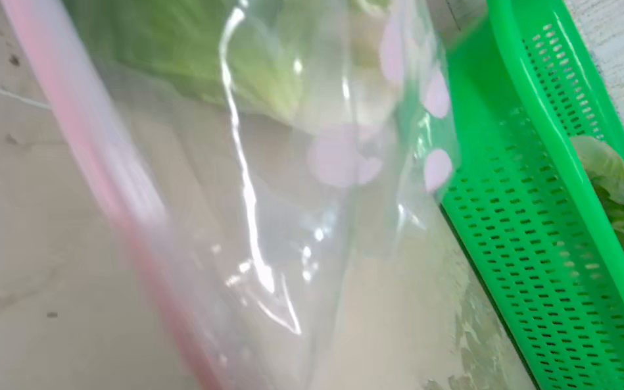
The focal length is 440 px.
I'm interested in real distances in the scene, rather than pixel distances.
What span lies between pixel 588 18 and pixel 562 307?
12.69 inches

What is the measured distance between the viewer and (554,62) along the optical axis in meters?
0.45

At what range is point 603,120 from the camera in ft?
1.49

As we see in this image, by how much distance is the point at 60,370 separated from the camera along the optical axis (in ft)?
0.41

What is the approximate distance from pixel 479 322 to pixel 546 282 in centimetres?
5.5

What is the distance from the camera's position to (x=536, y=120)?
0.802 feet

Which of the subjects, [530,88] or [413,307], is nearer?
[530,88]

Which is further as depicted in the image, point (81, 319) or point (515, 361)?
point (515, 361)

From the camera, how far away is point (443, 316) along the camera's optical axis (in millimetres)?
300

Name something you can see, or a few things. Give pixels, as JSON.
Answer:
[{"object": "zip-top bag", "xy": [284, 245]}]

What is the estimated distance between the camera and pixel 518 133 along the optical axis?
272 millimetres

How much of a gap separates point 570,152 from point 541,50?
246 mm

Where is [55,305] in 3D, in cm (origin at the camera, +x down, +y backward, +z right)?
(3.1, -13.0, -7.8)

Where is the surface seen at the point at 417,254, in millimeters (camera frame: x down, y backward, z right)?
(37, -299, 69)

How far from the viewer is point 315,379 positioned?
0.20m

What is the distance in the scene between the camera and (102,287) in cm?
14.2

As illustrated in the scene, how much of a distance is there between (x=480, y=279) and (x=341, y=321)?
18.2 cm
